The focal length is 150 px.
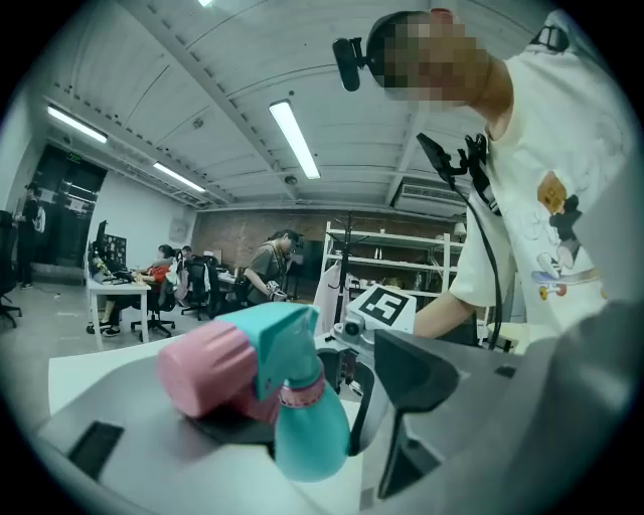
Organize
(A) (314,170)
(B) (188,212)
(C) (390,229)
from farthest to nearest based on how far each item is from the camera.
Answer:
(B) (188,212), (C) (390,229), (A) (314,170)

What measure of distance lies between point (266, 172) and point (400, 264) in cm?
289.2

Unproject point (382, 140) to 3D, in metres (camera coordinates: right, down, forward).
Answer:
(0.800, -1.525, 1.614)

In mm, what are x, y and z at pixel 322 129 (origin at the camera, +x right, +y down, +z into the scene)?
(17, -1607, 1577)

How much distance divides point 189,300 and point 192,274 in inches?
18.08

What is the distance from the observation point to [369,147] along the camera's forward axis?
1779 millimetres

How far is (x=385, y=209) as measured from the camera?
292.6 cm

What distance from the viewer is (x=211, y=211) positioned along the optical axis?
387.1 cm

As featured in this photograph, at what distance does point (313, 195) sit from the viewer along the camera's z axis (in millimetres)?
3282

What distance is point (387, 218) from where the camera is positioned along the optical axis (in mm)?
2987

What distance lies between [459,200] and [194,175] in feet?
17.34

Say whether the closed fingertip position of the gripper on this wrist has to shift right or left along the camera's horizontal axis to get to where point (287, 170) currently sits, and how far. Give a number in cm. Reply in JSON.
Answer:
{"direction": "left", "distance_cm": 60.6}

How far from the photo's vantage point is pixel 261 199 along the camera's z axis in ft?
11.76

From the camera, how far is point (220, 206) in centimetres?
371.9

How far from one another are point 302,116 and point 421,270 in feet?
9.55

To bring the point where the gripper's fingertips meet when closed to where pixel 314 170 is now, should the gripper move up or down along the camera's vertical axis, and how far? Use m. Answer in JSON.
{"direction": "up", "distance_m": 1.254}

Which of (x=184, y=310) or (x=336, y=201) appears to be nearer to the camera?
(x=184, y=310)

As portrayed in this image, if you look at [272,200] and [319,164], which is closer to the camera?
[319,164]

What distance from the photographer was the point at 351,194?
3.10 metres

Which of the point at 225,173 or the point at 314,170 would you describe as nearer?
the point at 314,170

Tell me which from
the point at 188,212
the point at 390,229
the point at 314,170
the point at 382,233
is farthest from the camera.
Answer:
the point at 188,212

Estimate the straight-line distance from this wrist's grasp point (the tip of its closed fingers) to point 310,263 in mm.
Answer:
2721

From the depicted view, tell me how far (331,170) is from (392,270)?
2.07 metres

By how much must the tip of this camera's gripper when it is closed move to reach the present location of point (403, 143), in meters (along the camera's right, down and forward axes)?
(1.062, -1.551, 1.470)

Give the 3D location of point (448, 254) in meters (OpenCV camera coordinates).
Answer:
(2.225, -0.045, 2.222)

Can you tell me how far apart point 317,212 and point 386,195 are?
1.50 m

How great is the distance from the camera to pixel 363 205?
301.9cm
